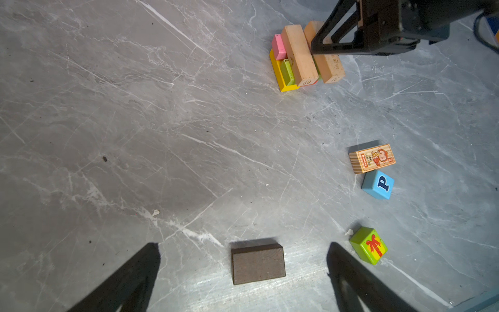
**Question:** How long is the flat dark brown block at 258,263 in actual size, in inches? Number only.
**Answer:** 2.3

**Question:** How much distance lies between the wood block tower at 294,59 and the pale striped block at 372,158, point to point, in inches? Number only.
**Answer:** 6.6

**Question:** Please estimate how far the yellow slab at 278,78 lies from the glossy green cube at 368,245. [inches] Number only.
**Answer:** 9.3

**Question:** Of the flat dark brown block at 258,263 and the pale striped block at 372,158, which one is farther from the camera?
**Answer:** pale striped block

**Question:** Camera-to-glossy green cube range, in inches? Number only.
**Answer:** 8.5

